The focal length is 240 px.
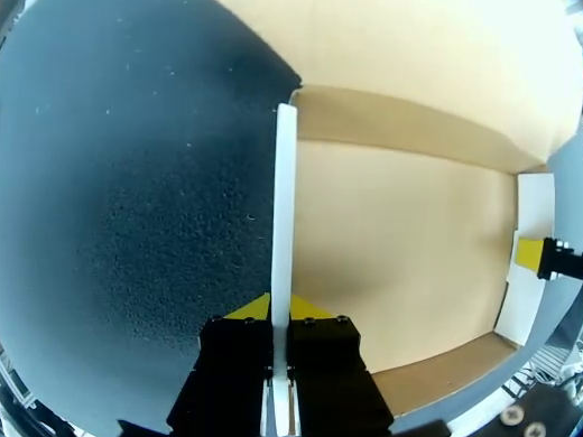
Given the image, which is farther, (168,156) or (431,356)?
(431,356)

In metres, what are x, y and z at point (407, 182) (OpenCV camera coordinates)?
(0.060, -0.018, 0.111)

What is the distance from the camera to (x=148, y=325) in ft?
0.358

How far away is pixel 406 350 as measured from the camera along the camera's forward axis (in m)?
0.122

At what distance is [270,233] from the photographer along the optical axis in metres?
0.109

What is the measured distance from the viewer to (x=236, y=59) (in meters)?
0.101

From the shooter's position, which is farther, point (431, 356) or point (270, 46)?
point (431, 356)

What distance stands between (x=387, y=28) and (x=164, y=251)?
187 mm

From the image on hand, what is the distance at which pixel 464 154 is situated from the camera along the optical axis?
11.1 centimetres

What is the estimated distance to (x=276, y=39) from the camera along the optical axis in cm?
10.2

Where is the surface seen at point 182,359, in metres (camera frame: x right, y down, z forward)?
(-0.064, 0.085, 0.112)

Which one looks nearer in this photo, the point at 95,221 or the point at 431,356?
the point at 95,221

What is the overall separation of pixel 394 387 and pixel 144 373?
17.1 centimetres

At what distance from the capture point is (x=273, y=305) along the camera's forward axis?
3.37 inches

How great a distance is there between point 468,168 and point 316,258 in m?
0.108

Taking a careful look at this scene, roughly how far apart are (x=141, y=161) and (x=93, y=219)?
0.158ft

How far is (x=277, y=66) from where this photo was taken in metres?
0.103

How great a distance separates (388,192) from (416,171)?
0.020 meters

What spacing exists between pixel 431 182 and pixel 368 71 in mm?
69

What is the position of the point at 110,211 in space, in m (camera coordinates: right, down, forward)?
(-0.099, -0.003, 0.102)

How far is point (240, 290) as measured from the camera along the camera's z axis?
111mm
